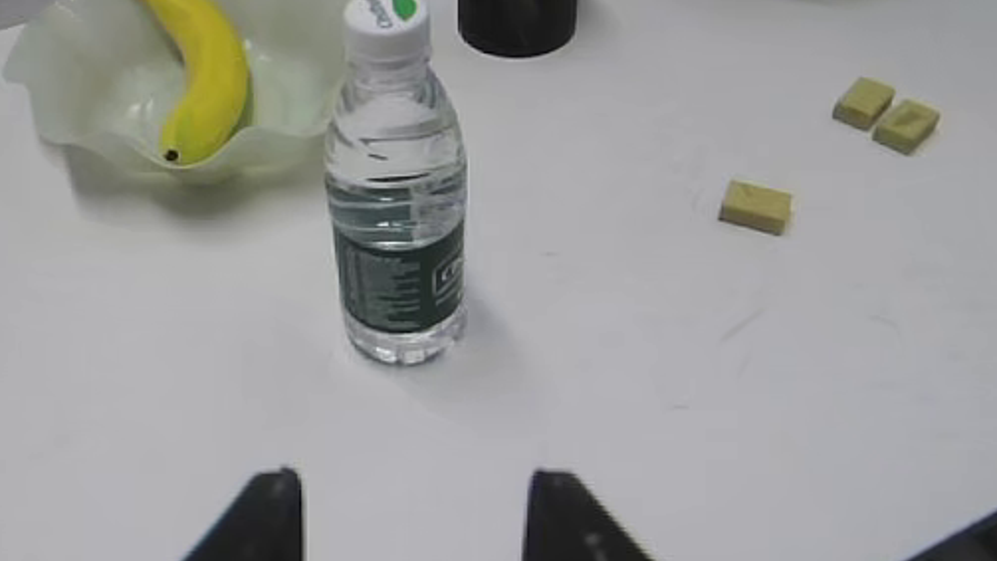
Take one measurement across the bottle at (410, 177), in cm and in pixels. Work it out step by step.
Real size: about 5.5 cm
Endpoints: (326, 177), (464, 177)
Size in the image = 464 - 326 = 138 px
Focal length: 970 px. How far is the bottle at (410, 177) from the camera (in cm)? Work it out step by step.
Depth = focal length * real size / size in the image = 970 * 5.5 / 138 = 38.7 cm
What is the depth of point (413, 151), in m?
0.370
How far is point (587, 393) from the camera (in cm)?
43.7
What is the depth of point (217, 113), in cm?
53.5
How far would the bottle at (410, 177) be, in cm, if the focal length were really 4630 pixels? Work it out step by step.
Depth = focal length * real size / size in the image = 4630 * 5.5 / 138 = 184.5 cm
